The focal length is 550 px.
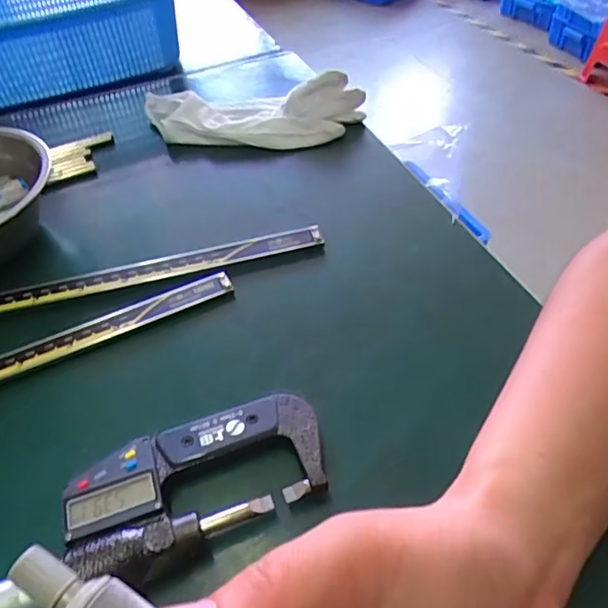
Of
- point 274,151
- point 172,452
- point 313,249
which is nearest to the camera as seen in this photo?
point 172,452

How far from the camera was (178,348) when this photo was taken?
0.973ft

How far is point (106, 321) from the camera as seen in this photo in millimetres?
303

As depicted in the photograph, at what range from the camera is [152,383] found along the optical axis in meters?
0.290

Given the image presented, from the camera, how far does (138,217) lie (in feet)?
1.347

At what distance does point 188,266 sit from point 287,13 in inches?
84.06

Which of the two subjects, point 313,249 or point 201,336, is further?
point 313,249

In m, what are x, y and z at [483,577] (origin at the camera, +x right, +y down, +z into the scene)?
(0.047, 0.071, 0.143)

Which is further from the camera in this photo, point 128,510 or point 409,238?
point 409,238

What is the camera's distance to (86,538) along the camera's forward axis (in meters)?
0.211

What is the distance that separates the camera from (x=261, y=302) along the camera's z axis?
311mm

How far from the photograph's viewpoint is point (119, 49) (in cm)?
46.0

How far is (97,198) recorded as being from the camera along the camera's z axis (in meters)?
0.408

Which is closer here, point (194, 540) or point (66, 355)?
point (194, 540)

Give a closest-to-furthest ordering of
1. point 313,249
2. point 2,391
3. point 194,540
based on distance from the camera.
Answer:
1. point 194,540
2. point 2,391
3. point 313,249

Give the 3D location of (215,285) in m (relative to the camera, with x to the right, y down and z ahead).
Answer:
(-0.051, -0.011, 0.318)

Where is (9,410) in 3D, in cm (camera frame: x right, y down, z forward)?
(-15.0, 5.4, 28.0)

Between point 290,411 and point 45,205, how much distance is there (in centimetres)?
26.4

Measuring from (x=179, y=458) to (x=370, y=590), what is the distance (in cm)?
12.5

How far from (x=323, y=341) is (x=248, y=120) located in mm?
210

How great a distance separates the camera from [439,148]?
39.74 inches

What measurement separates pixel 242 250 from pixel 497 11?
2.511m

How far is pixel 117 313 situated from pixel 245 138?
0.584 feet
